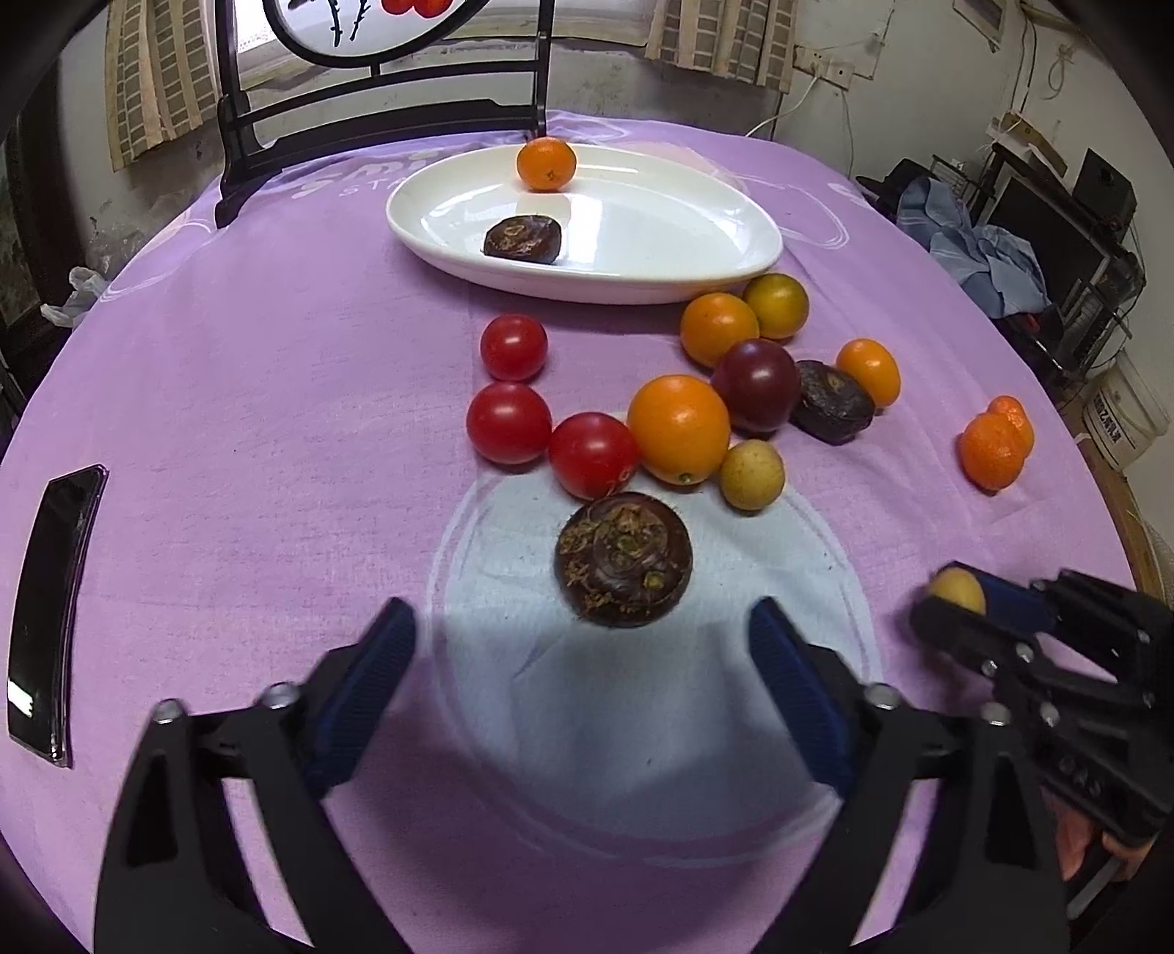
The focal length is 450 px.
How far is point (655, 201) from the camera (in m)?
0.30
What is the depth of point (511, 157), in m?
0.30
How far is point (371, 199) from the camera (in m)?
0.28
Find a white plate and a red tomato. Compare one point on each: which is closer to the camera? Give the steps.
White plate: pixel (654, 230), depth ≈ 27.4 cm
Red tomato: pixel (593, 448), depth ≈ 14.2 cm
Comparison: 14.2 < 27.4
Answer: red tomato
